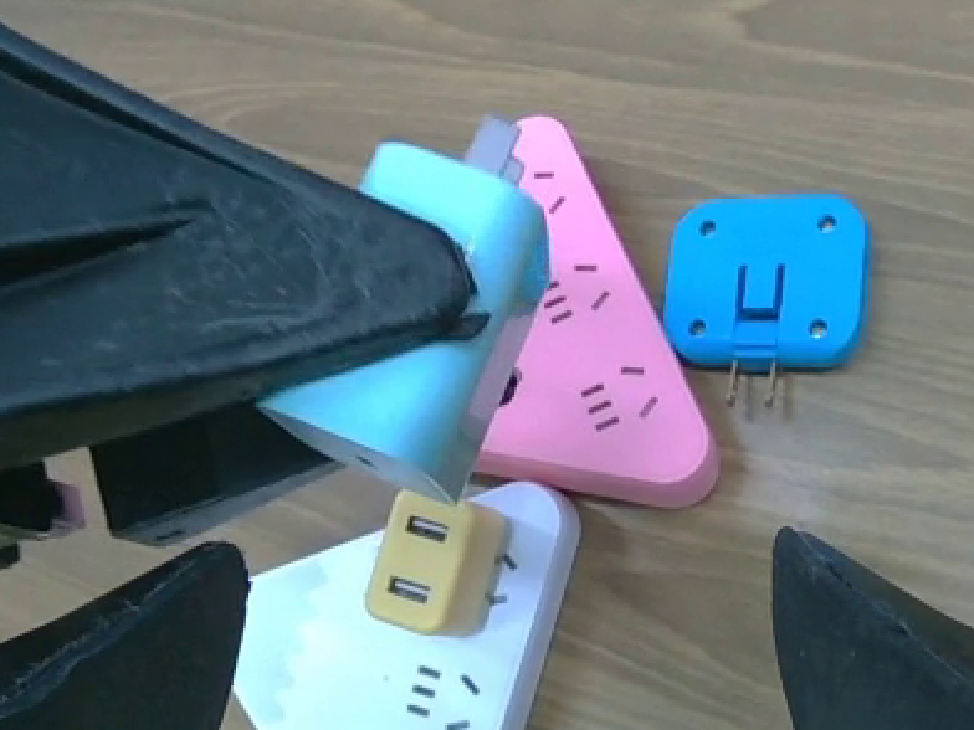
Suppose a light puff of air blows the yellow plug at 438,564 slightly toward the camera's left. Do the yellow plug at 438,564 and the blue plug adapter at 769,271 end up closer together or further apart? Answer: Further apart
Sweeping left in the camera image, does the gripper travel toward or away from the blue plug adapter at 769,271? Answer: Away from
